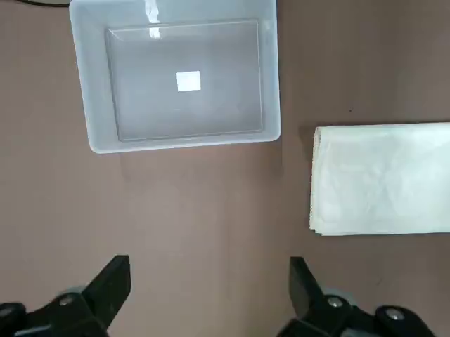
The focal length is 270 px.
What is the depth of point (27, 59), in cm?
52.6
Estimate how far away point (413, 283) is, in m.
0.612
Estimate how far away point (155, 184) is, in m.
0.569
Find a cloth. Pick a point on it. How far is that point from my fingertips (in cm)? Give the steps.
Where the fingertips would meet: at (211, 260), depth ~ 15.6 cm
Cloth: at (380, 182), depth ~ 56.6 cm
Forward = object depth - fingertip depth = 56.6 - 15.6 = 41.0 cm
Right of the fingertips ~ 33.1 cm
Down from the fingertips ~ -3.0 cm
Total distance = sqrt(forward**2 + right**2 + down**2) = sqrt(41.0**2 + 33.1**2 + (-3.0)**2) = 52.8 cm
